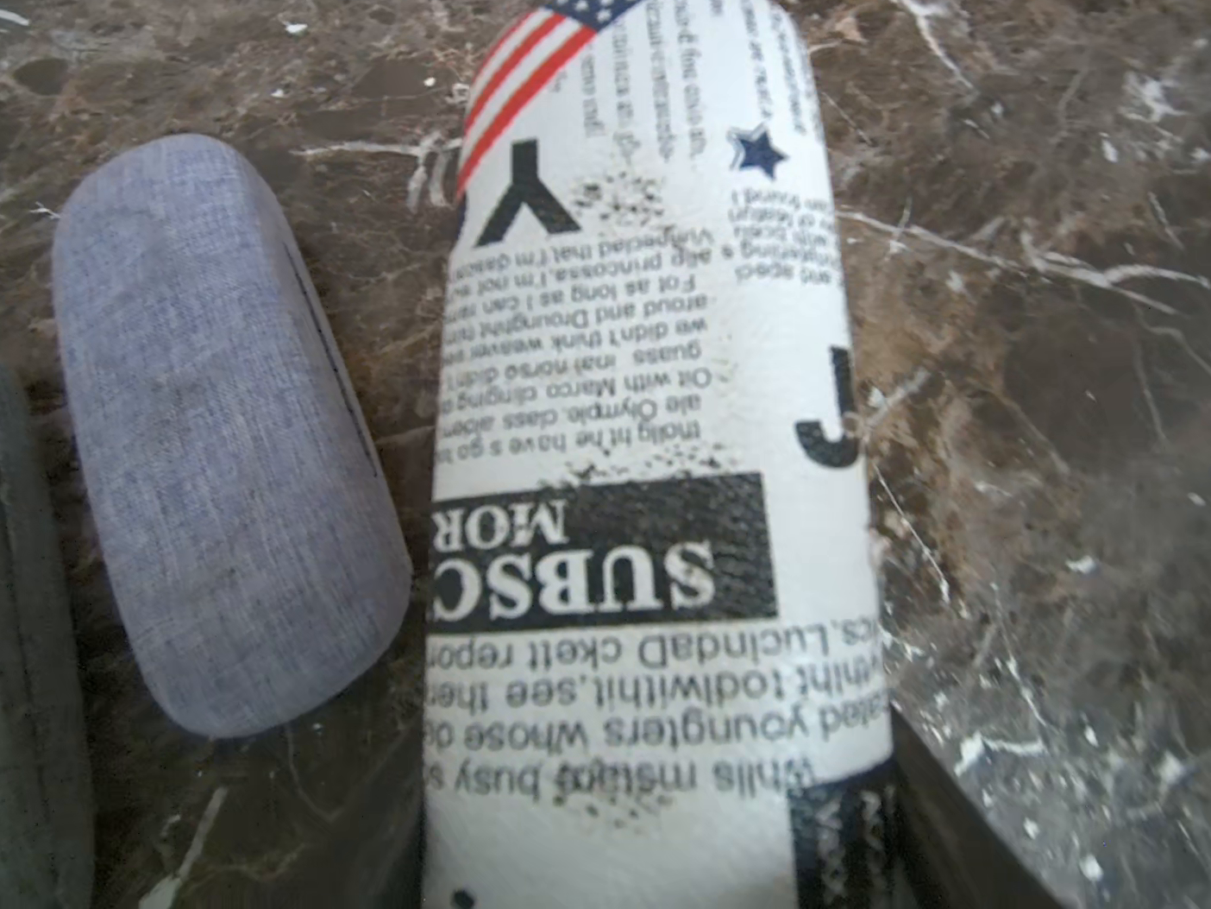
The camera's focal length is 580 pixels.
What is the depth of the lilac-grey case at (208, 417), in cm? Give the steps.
Real span: about 15.7 cm
Edges: (119, 155), (308, 712)
Span in pixels = sqrt((308 - 119)^2 + (712 - 155)^2) = 588 px
Distance from the camera = focal length * real span / span in pixels = 580 * 15.7 / 588 = 15.5 cm
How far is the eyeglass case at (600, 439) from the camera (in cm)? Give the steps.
Real span: about 5.8 cm
Edges: (435, 439), (860, 439)
Span in pixels = 860 - 435 = 425 px
Distance from the camera = focal length * real span / span in pixels = 580 * 5.8 / 425 = 7.9 cm
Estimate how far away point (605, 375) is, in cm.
7.6
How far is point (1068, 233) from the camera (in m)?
0.246
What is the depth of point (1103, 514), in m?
0.206
